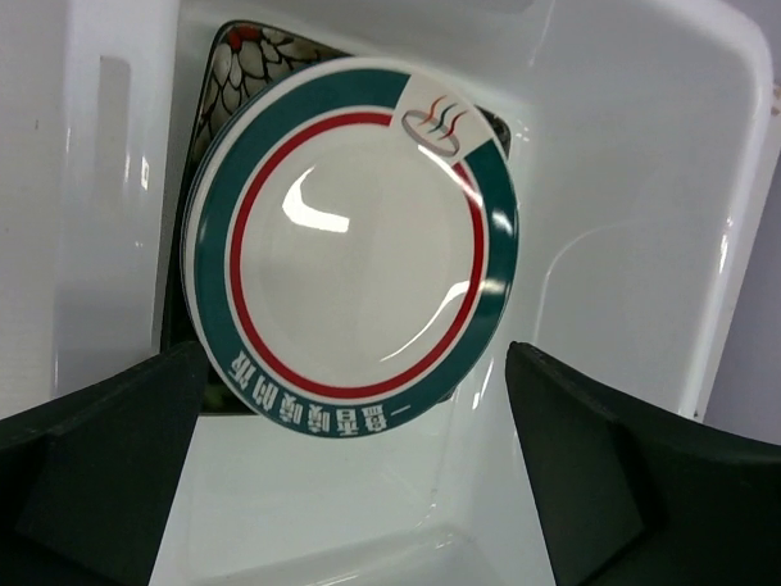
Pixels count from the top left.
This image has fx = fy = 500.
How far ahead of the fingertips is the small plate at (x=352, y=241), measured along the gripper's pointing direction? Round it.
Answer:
About 11 centimeters, forward only.
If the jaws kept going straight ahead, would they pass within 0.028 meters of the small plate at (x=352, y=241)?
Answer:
Nope.
